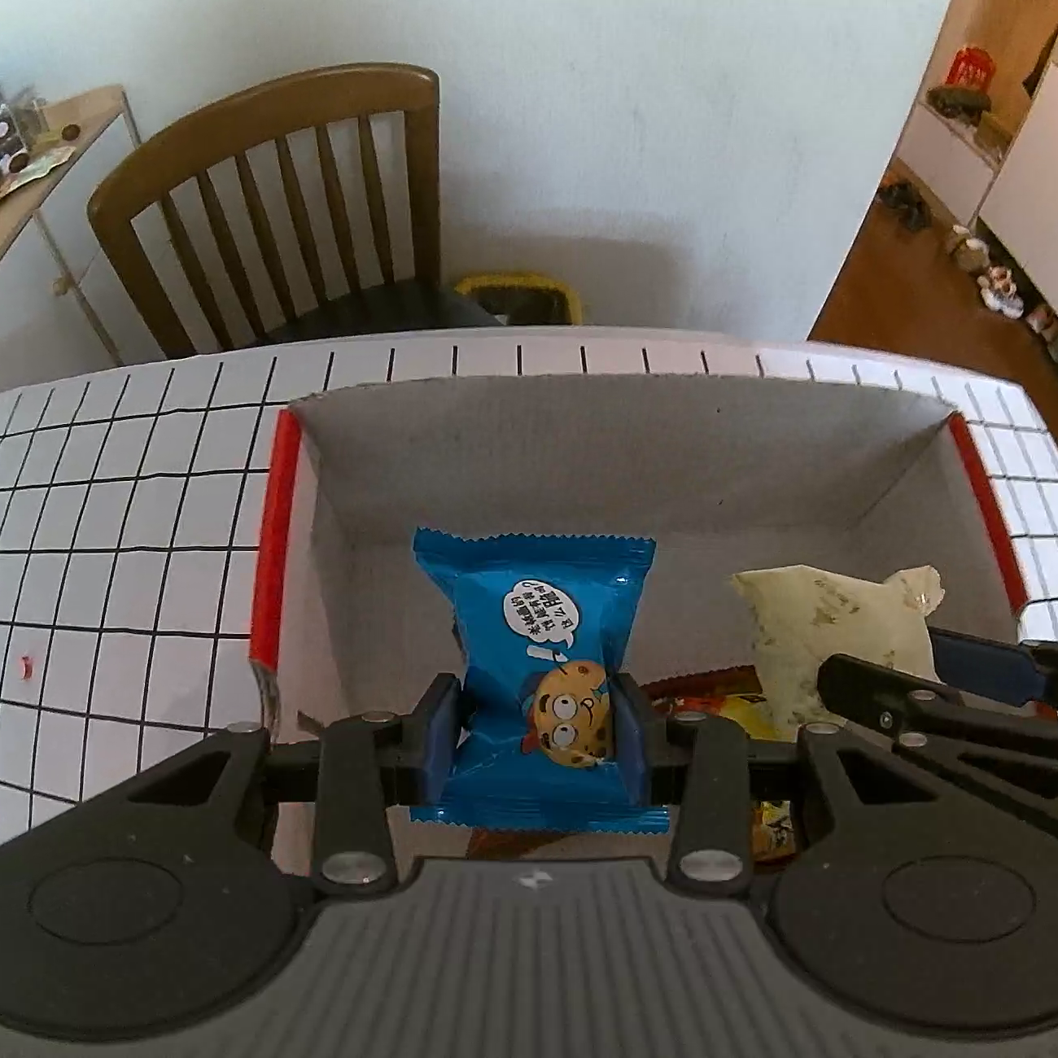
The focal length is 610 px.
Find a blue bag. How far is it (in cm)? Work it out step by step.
Position in the image: (541, 608)
Endpoints: (540, 828), (541, 536)
Span in pixels = sqrt((541 - 540)^2 + (828 - 536)^2) = 292 px
Physical span: about 7.1 cm
Distance from the camera = focal length * physical span / span in pixels = 610 * 7.1 / 292 = 14.8 cm
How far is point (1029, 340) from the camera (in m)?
1.603
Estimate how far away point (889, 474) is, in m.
0.263
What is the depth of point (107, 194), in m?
0.459
